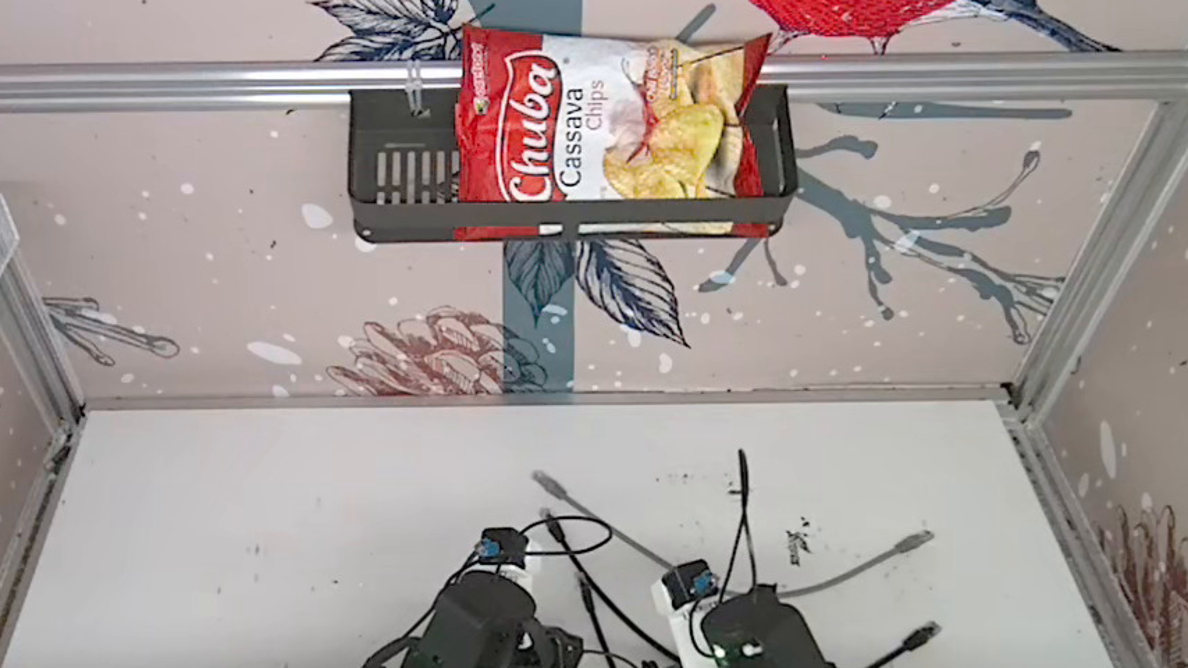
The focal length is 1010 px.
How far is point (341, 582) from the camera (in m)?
1.072
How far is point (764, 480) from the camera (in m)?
1.168
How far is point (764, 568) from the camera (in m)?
1.082
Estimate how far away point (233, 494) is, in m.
1.165
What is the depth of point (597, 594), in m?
1.057
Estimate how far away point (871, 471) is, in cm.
119.0
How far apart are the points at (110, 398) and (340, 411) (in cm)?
29.3
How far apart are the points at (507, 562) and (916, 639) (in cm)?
48.1
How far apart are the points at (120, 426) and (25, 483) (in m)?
0.130
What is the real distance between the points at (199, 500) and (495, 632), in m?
0.593
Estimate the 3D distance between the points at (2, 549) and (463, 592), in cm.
73.1
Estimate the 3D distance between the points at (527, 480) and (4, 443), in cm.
60.7
